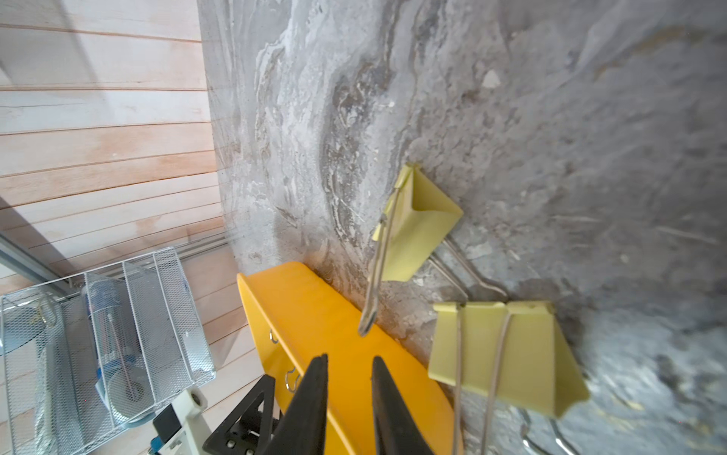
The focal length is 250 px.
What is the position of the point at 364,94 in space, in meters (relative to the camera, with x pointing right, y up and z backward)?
(0.008, 0.065, -0.136)

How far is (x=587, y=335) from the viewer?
0.279ft

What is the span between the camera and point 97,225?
1.872 feet

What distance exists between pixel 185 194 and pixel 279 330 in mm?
592

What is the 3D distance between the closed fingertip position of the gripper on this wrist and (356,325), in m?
0.092

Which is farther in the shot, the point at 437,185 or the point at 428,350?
the point at 428,350

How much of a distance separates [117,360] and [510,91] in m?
0.801

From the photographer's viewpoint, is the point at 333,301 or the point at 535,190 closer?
the point at 535,190

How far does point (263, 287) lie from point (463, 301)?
0.536 feet

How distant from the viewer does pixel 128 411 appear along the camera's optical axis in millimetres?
521

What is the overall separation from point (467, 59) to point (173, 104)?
0.522 m

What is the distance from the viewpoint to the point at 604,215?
73 mm

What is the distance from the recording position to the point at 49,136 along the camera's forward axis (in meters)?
0.397

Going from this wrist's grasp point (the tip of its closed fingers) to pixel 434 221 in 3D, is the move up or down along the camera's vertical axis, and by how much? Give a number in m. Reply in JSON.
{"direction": "up", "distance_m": 0.052}

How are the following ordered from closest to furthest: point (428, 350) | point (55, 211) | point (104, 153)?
point (428, 350) → point (104, 153) → point (55, 211)

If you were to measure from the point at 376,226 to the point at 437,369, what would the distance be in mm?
78

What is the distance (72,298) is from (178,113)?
21.60 inches

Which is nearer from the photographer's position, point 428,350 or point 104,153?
point 428,350

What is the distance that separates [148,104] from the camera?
1.415 feet

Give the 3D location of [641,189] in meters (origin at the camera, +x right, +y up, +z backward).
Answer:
(0.076, 0.008, -0.066)

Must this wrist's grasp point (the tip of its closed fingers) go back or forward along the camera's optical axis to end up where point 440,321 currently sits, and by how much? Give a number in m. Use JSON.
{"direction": "forward", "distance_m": 0.030}

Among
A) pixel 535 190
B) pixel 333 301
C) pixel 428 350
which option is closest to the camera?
pixel 535 190

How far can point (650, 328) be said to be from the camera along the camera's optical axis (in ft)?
0.237

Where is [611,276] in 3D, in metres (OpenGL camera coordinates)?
(0.079, -0.014, -0.076)

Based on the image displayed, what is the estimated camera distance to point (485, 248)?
0.106m

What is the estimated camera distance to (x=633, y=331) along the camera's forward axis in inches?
2.97

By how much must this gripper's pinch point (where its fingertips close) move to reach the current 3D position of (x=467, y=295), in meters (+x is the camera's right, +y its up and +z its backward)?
(0.055, 0.019, -0.024)
